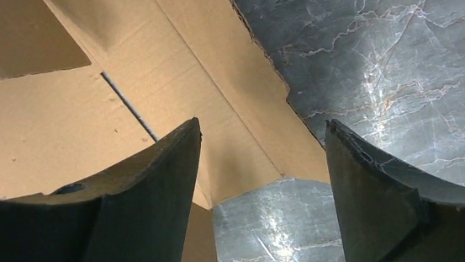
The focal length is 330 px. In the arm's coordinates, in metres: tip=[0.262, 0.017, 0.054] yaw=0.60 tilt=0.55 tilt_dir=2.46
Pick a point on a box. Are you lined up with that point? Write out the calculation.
Box: pixel (129, 44)
Going straight down, the gripper lands at: (276, 91)
Error right in the picture ≈ -0.088 m
Error up in the picture ≈ 0.026 m
Picture right, in the arm's axes = (cos(yaw), sin(yaw)) = (cos(0.60), sin(0.60)) = (0.825, 0.565)
Picture up, in the arm's axes = (-sin(yaw), cos(yaw)) = (-0.565, 0.825)
Move = error right × picture right + error up × picture up = -0.088 × (0.825, 0.565) + 0.026 × (-0.565, 0.825) = (-0.087, -0.028) m
Goal = tip + move = (0.262, 0.017) + (-0.087, -0.028) = (0.175, -0.011) m
Length of the move = √((-0.087)² + (-0.028)²) = 0.091 m
Lined up (within 0.02 m)? 0.091 ≥ 0.02, so no
